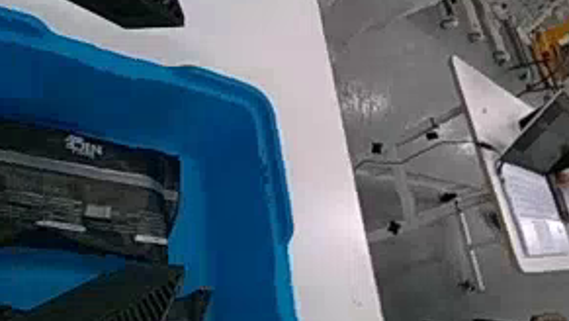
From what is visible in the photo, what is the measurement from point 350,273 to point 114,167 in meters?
0.267

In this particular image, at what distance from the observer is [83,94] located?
288mm

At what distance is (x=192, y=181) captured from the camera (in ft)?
1.182

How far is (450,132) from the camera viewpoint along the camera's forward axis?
8.642 feet

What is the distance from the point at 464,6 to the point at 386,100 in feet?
6.859

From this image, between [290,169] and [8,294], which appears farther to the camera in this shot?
[290,169]

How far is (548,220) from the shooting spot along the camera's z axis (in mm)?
1111

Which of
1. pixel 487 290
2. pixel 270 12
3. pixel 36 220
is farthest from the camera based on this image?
pixel 487 290

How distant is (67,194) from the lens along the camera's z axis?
268 mm

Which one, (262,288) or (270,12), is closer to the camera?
(262,288)

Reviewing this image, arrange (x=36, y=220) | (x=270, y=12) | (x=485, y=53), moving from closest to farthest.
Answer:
(x=36, y=220), (x=270, y=12), (x=485, y=53)

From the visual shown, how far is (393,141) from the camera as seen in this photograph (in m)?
1.338

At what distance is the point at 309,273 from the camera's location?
418 mm

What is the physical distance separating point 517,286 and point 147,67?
2794mm

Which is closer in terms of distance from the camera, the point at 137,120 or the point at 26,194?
the point at 26,194

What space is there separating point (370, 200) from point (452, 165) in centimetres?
99.1

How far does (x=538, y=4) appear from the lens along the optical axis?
14.493ft

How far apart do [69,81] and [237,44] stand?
0.722 feet

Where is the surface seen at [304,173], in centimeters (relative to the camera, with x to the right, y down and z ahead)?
(2.2, 1.4, 46.1)

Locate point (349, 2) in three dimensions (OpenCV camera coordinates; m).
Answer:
(0.163, -0.397, 1.041)

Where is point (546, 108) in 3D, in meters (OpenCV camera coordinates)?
(0.625, -0.123, 0.937)

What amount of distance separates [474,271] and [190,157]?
2094mm

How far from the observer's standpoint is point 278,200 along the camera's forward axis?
1.052ft
